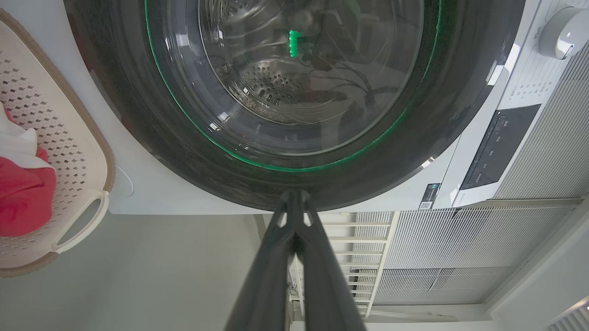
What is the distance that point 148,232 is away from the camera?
67.0 cm

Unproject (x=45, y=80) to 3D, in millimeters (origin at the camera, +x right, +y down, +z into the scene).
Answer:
(-362, -117, 308)

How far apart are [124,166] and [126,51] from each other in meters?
0.23

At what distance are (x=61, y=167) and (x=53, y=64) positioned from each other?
17.0cm

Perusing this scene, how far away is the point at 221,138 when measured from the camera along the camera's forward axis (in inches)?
13.62

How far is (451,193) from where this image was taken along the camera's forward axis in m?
0.41

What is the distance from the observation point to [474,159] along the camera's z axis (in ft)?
1.22

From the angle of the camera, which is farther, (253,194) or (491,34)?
(253,194)

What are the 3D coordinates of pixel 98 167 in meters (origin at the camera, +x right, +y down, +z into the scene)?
(-0.334, 0.012, 0.376)

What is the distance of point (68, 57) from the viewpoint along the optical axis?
0.30 metres

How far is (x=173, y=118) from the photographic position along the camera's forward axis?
1.025 ft

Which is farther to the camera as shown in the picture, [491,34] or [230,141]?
[230,141]

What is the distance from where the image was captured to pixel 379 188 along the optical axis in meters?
0.35

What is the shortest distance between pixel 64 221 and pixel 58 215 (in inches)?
0.67

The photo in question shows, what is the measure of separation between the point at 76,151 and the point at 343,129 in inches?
17.44

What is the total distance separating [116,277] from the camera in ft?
1.77

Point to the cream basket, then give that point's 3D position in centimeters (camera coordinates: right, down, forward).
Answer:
(60,151), at (-39.1, -1.4, 36.0)
